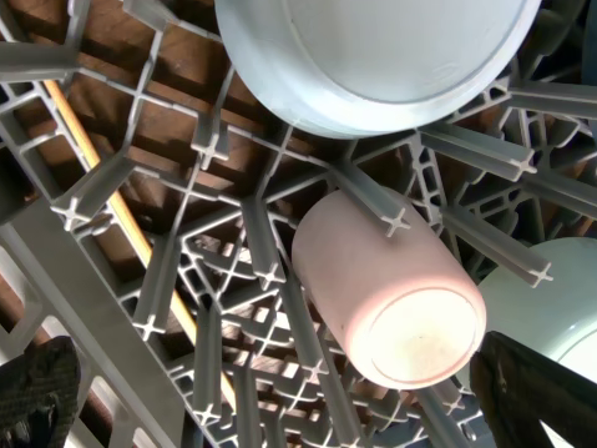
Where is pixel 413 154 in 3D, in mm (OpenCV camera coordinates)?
(64, -39, 232)

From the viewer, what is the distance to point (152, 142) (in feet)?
0.724

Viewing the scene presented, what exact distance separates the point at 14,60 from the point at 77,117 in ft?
0.267

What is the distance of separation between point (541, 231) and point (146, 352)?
25.8 cm

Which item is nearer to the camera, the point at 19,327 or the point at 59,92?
the point at 19,327

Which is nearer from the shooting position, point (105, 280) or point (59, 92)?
point (59, 92)

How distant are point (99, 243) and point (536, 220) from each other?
0.268 m

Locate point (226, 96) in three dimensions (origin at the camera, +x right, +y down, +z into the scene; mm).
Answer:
(-39, -69, 216)

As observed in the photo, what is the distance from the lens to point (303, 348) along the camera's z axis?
196 millimetres

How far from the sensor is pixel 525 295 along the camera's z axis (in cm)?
21.4

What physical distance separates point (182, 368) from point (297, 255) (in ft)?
0.375

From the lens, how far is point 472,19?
0.436 ft

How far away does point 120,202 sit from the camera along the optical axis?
0.687 feet

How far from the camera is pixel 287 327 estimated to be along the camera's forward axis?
0.260 metres

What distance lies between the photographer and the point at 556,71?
23.1 cm

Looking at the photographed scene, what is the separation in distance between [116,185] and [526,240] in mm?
248

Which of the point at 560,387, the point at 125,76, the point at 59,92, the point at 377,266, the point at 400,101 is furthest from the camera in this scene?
the point at 125,76

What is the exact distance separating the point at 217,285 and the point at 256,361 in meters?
0.069

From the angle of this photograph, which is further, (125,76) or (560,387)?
(125,76)

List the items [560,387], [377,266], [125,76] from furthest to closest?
[125,76]
[377,266]
[560,387]

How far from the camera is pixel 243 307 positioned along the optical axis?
0.257m

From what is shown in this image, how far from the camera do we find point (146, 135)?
0.716 ft

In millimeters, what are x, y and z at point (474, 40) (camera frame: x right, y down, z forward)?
(57, -60, 135)
